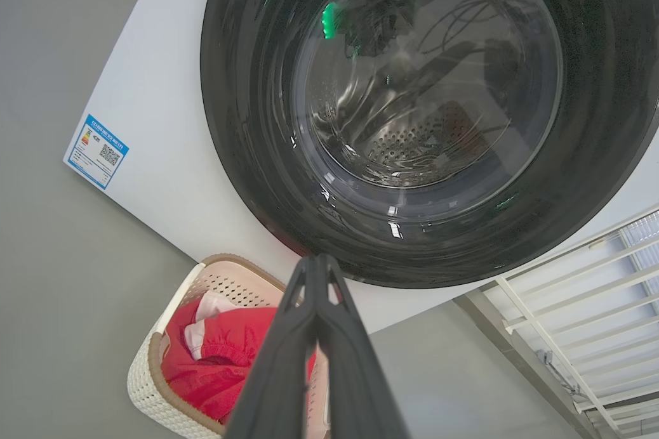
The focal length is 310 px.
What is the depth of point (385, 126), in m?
0.384
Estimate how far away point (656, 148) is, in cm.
32.4
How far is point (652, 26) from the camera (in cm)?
24.2
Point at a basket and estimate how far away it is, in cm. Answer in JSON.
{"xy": [151, 386], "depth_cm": 30.7}
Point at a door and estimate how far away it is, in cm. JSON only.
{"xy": [251, 167], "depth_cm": 37.8}
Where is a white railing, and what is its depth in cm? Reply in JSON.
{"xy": [637, 274], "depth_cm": 126.0}
